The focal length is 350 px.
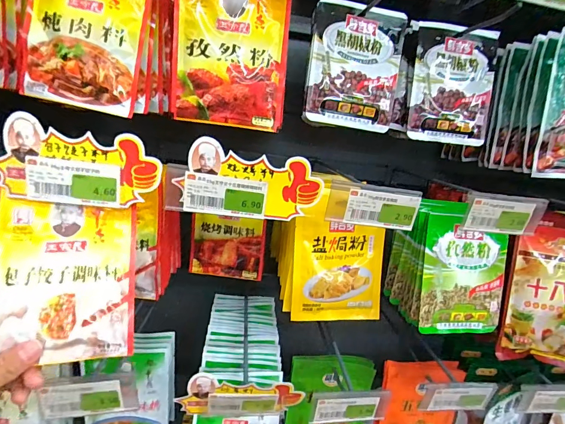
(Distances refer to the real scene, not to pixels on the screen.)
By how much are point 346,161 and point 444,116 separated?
24.8 centimetres

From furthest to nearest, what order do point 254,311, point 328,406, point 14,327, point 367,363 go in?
point 254,311, point 367,363, point 328,406, point 14,327

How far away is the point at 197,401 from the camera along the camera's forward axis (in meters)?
0.42

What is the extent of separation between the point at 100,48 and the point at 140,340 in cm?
38.0

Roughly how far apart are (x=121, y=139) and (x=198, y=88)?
0.340 feet

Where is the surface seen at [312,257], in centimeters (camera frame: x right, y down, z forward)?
(4.2, 6.2, 48.3)

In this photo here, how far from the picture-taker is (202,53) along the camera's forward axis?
0.38 metres

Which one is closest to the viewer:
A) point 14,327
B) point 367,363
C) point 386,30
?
point 14,327

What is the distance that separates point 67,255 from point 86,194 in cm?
5.9

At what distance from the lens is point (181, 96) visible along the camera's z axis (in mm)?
395

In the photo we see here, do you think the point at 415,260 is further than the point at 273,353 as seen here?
No

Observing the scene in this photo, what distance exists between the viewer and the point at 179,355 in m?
0.64

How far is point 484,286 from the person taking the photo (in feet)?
1.48

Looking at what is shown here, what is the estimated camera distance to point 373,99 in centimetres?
48.3

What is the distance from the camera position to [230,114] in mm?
402

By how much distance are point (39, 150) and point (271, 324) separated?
1.432ft

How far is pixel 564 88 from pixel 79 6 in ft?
1.96

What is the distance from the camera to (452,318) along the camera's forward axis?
44.7cm

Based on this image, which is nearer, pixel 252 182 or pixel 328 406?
pixel 252 182

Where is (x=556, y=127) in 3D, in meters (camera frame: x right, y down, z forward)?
(0.379, -0.116, 0.464)

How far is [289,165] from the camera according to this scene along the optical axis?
35.0cm

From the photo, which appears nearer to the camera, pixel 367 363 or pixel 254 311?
pixel 367 363

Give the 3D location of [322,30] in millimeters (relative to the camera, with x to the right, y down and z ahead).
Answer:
(54, -238, 463)
